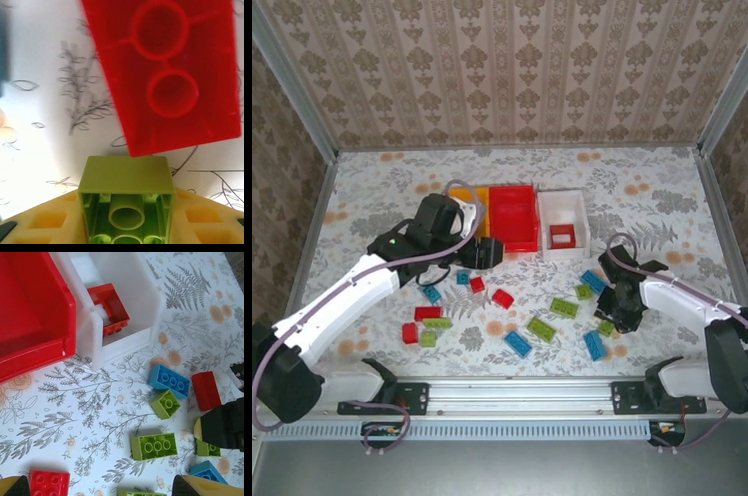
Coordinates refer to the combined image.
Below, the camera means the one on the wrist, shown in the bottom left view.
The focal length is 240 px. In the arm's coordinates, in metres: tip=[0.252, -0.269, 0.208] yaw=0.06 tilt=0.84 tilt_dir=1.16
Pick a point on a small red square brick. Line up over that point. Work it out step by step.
Small red square brick: pixel (49, 486)
Going straight down, the gripper lands at: (19, 474)
Offset right in the image ≈ 0.028 m
Offset up in the image ≈ -0.012 m
Image right, in the arm's axes = (cos(yaw), sin(yaw)) = (cos(0.06), sin(0.06)) = (0.998, 0.060)
Image up, in the arm's axes = (-sin(yaw), cos(yaw)) = (-0.060, 0.998)
Move = offset right × image right + offset up × image up = 0.028 × (0.998, 0.060) + (-0.012) × (-0.060, 0.998) = (0.029, -0.010) m
New position = tip + move = (0.252, -0.269) + (0.029, -0.010) = (0.281, -0.279) m
Distance to move = √(0.029² + (-0.010)²) = 0.031 m
Lined up already (within 0.02 m)? 0.031 ≥ 0.02, so no
